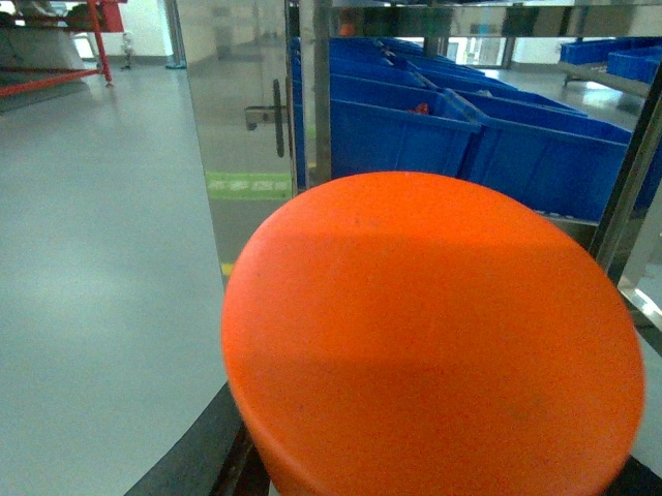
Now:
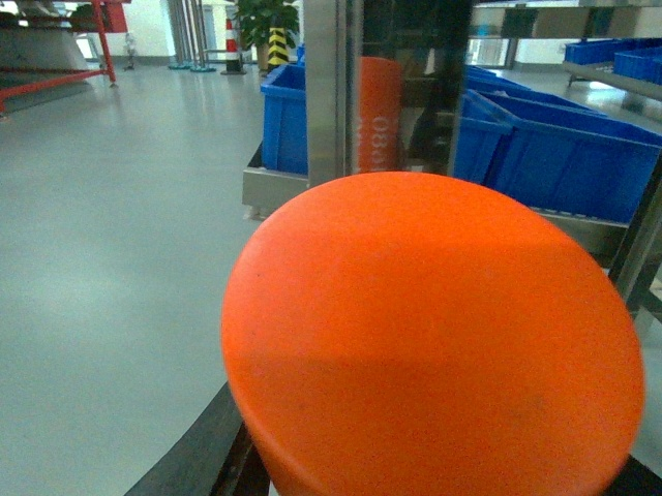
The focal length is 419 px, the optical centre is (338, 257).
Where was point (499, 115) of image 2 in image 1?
[470, 113]
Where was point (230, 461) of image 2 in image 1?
on the gripper
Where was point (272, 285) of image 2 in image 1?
moved
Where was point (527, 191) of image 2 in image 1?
[499, 190]
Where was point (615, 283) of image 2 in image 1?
hidden
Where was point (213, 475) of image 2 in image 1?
on the gripper
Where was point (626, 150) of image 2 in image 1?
[596, 149]
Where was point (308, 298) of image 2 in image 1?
moved
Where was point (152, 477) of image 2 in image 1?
on the gripper
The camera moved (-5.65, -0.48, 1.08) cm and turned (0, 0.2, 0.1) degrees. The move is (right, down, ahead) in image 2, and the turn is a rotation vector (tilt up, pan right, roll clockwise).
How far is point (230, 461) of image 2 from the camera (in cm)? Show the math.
In image 1: it moves with the camera, so can't triangulate
Depth ~ 6.7 cm
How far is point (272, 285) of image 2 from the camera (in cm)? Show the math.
In image 1: it moved, so can't triangulate
Depth ~ 7.2 cm
